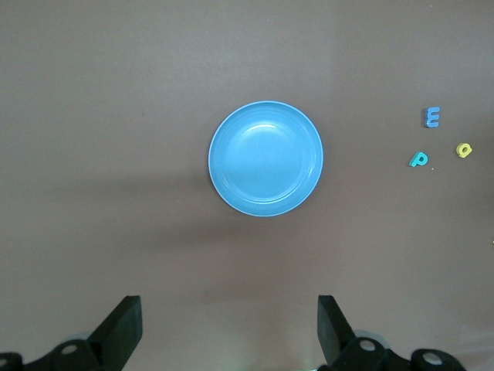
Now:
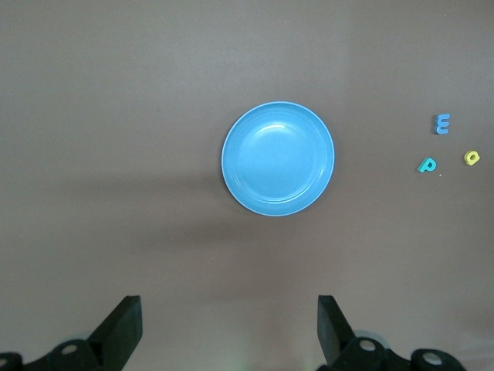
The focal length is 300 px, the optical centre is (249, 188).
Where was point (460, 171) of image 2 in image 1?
[452, 164]
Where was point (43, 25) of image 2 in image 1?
[22, 32]
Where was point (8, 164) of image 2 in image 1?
out of view
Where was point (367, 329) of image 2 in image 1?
[366, 329]
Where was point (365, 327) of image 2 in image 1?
[363, 326]
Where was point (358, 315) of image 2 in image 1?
[354, 313]
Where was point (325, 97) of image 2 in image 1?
[311, 95]
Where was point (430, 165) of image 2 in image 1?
[421, 159]
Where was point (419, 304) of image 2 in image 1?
[416, 300]
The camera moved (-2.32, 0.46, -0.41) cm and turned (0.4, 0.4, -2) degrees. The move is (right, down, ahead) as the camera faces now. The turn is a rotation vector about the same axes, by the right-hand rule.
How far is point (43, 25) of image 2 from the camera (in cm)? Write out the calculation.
Same point in image 1: (22, 32)
Lens distortion: small
Without the rotation = (22, 32) rotated by (-0.4, -0.4, 2) degrees = (25, 26)
Disparity in x = 25 − 43 = -18 px
Pixels from centre = 25 − 249 = -224 px
Depth = (focal length × move right − pixels from centre × move ahead) / disparity = (300 × (-2.32) − (-224) × (-0.41)) / (-18) = (-696 − 91.84) / (-18) = -787.84 / (-18) = 43.8 cm
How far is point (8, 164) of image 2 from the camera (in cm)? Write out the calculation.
Same point in image 1: out of view, so can't triangulate
Depth ≈ 47.4 cm
